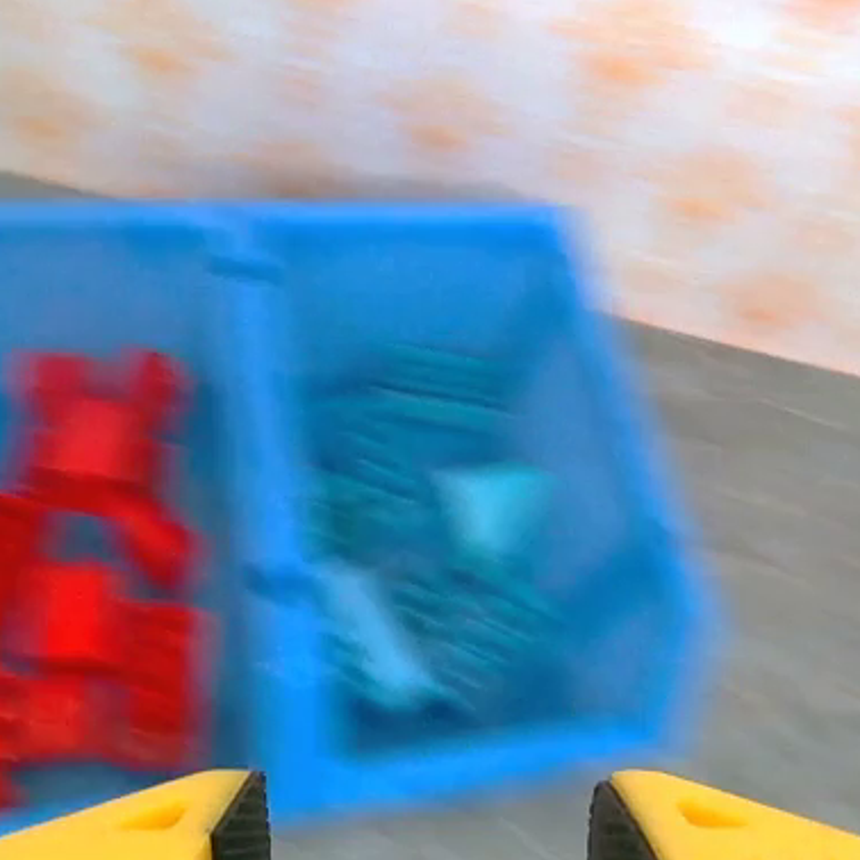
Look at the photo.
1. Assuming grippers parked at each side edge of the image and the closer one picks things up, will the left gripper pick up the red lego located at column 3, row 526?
yes
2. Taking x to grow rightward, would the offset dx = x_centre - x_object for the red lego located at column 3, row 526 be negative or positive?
positive
